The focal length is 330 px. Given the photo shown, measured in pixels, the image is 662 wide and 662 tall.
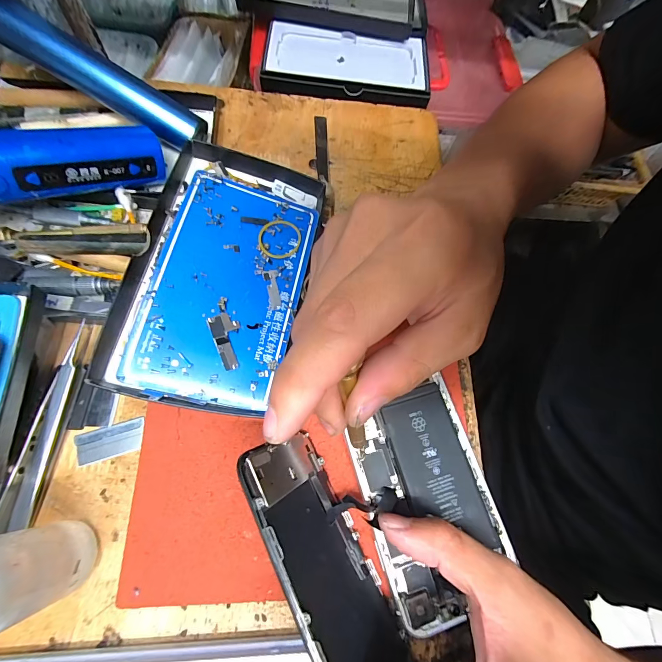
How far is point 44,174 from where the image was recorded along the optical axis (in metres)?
0.21

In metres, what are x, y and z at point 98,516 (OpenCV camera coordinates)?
(-0.132, 0.105, 0.190)

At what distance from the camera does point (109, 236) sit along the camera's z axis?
222mm

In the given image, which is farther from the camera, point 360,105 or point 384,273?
point 360,105

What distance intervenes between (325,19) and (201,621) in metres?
0.52

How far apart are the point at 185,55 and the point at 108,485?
51.4cm

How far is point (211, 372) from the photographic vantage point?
0.20 m

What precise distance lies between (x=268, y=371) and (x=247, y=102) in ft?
0.85

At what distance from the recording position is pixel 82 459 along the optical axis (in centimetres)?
19.8

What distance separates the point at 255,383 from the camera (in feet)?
0.69

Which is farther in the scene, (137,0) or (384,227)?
(137,0)

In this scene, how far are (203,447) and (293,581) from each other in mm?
98

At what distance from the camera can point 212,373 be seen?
20.4 cm

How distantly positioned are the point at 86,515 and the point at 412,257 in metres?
0.22

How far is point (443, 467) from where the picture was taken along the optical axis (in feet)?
0.69

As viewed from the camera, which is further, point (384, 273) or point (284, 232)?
point (284, 232)

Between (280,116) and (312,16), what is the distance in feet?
0.48

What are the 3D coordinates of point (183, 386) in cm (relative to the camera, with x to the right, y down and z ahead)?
(-8.8, 3.3, 19.9)

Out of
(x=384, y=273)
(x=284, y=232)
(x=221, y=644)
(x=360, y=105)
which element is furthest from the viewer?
(x=360, y=105)

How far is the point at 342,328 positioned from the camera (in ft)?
0.33

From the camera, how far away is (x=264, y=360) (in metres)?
0.21

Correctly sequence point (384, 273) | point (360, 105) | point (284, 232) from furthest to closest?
point (360, 105) > point (284, 232) > point (384, 273)

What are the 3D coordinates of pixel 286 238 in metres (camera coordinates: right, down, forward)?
(-0.031, -0.065, 0.236)
